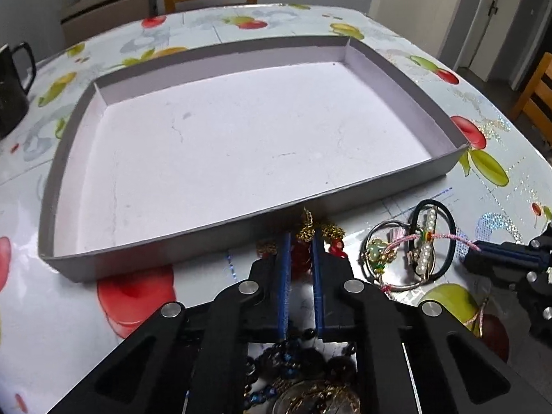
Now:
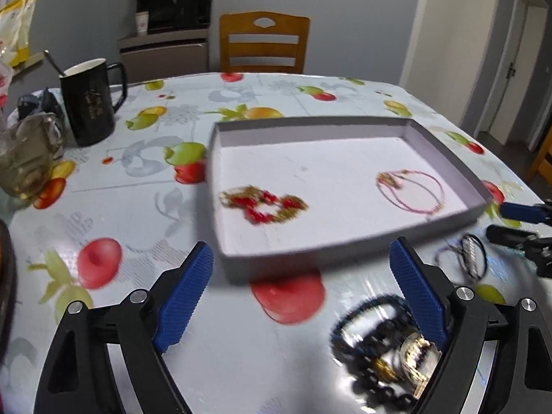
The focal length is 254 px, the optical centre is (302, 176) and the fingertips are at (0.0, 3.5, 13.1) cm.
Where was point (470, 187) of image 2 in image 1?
[436, 127]
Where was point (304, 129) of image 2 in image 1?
[204, 62]
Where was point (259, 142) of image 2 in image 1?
[147, 90]
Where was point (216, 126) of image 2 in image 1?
[94, 83]
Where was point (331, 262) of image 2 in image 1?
[188, 256]
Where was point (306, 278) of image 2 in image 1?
[155, 278]
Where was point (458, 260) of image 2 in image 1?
[403, 244]
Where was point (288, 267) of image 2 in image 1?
[132, 264]
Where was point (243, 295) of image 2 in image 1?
[87, 299]
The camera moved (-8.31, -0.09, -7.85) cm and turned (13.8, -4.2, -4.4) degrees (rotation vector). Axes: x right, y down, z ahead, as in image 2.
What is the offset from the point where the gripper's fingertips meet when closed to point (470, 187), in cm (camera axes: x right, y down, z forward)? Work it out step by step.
In image 1: (436, 127)
Lens distortion: too large to triangulate
Depth by eye ≈ 26.8 cm
Right of the camera ≈ 21.2 cm
Down from the camera ≈ 1.3 cm
From the fingertips = (right, down, depth) − fingertips = (21.2, 1.3, 26.8) − (0.0, 3.5, 13.1) = (21.2, -2.2, 13.7) cm
If I closed now, would that point be between the fingertips? no
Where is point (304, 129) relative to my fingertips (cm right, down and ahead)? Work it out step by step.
In image 1: (204, 62)
Lens distortion: too large to triangulate
Depth by eye ≈ 32.6 cm
Right of the camera ≈ 0.3 cm
Down from the camera ≈ -6.2 cm
From the fingertips = (right, down, depth) − fingertips = (0.3, -6.2, 32.6) − (0.0, 3.5, 13.1) = (0.3, -9.7, 19.5) cm
If I closed now, would that point be between the fingertips? no
